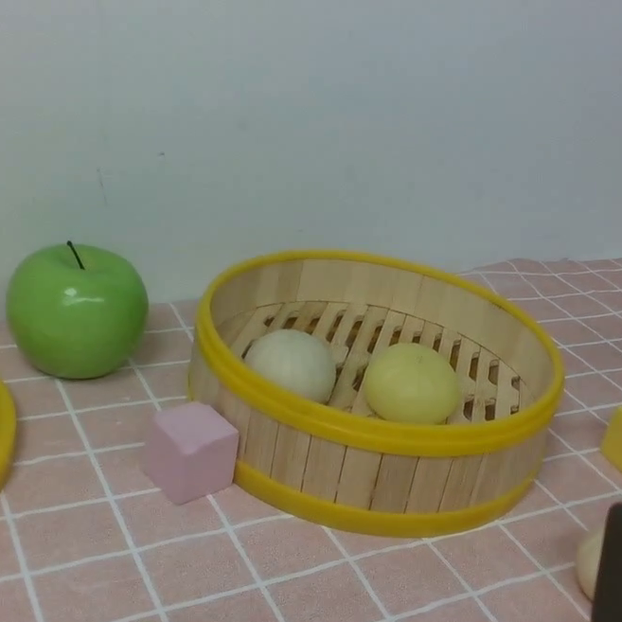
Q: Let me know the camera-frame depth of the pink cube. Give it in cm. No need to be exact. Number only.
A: 42
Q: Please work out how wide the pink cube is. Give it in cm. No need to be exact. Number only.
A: 5
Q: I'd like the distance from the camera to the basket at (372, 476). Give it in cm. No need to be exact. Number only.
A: 42
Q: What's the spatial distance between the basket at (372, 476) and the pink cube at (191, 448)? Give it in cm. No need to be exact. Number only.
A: 9
